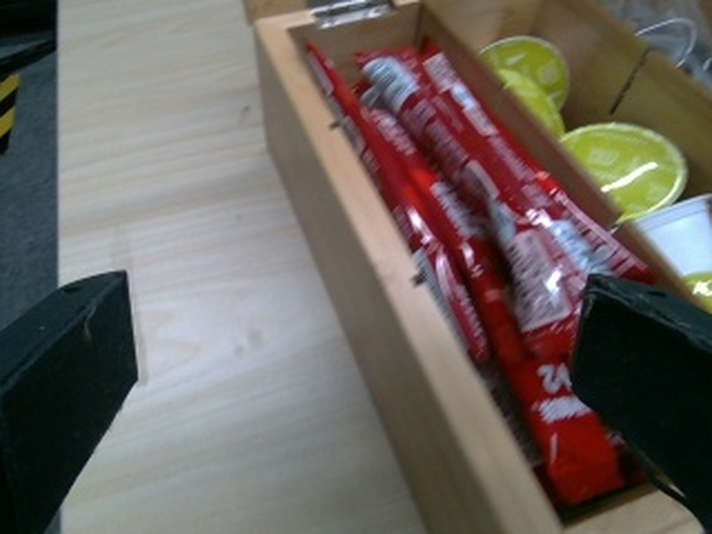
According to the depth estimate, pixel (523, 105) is 7.5 inches from the camera.
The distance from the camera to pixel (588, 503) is 4.9 inches.
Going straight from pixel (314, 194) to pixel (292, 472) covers 4.2 inches.
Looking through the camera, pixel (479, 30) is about 10.0 inches away.
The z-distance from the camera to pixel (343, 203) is 6.2 inches.
